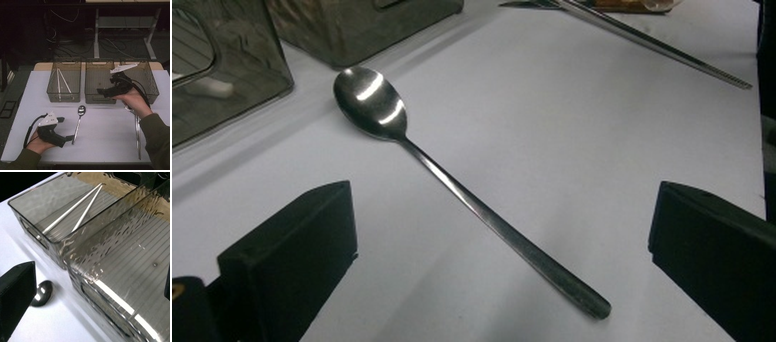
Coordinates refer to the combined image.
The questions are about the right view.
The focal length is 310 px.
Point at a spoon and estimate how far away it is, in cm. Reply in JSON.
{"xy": [457, 185], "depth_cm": 16.4}
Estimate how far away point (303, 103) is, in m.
0.19
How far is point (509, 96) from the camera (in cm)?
22.1
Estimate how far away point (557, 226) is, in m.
0.16
